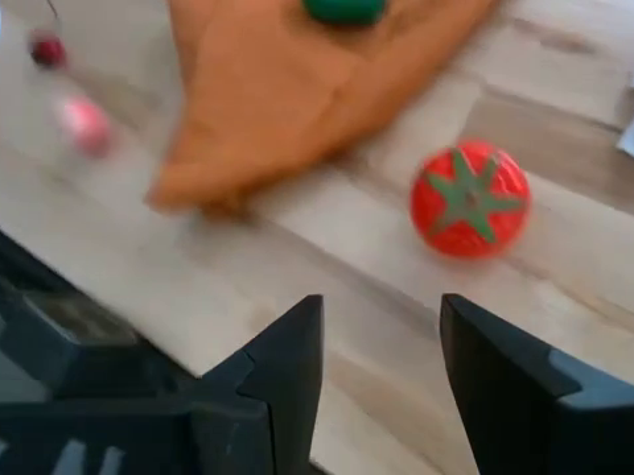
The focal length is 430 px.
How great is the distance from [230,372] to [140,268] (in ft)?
0.742

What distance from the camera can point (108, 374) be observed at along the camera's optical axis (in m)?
0.227

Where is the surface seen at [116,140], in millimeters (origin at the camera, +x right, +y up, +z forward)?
(-137, 67, 305)

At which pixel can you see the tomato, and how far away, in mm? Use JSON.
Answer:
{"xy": [469, 197], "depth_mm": 178}

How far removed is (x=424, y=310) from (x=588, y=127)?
0.428 ft

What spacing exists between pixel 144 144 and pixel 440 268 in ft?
0.693

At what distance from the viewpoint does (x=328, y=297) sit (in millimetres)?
234

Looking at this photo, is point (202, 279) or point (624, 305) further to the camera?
point (202, 279)

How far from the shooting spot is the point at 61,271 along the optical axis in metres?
0.290

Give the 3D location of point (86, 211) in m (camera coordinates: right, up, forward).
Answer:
(-0.153, 0.017, 0.296)

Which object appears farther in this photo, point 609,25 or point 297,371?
point 609,25

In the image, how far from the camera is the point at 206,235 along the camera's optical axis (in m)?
0.265

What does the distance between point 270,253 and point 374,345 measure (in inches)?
3.10

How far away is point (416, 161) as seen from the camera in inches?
9.40

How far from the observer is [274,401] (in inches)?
2.40

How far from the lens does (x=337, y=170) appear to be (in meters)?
0.251

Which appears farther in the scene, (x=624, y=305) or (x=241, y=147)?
(x=241, y=147)

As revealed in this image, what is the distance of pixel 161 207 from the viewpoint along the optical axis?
0.238 meters
